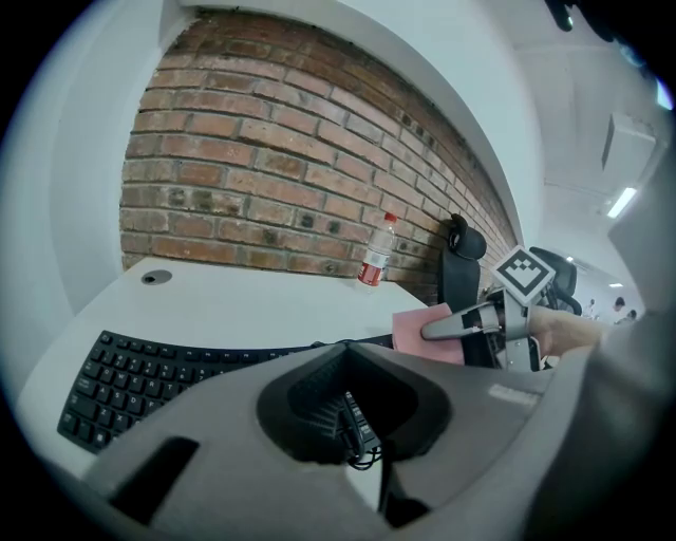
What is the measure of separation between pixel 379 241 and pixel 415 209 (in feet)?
0.897

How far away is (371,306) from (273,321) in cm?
23.7

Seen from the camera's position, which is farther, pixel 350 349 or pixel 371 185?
pixel 371 185

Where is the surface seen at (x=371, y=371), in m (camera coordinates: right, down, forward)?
(0.017, 0.058, 0.081)

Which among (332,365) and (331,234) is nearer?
(332,365)

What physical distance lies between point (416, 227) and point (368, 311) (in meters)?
0.403

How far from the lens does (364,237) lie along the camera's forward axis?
49.6cm

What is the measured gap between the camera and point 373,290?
434mm

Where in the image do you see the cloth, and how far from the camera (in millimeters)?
[414,330], 226 millimeters

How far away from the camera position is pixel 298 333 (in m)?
0.244

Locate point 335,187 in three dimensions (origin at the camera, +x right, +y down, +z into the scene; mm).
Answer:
(-17, -218, 399)

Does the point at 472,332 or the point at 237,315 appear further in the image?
the point at 237,315

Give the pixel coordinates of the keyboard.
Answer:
(147, 379)

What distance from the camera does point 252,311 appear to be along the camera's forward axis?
0.833 ft

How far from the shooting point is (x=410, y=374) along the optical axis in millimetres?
63

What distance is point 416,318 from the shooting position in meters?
0.233

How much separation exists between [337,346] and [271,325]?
7.06 inches

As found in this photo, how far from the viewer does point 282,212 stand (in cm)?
37.2

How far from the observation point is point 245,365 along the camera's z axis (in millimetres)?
134
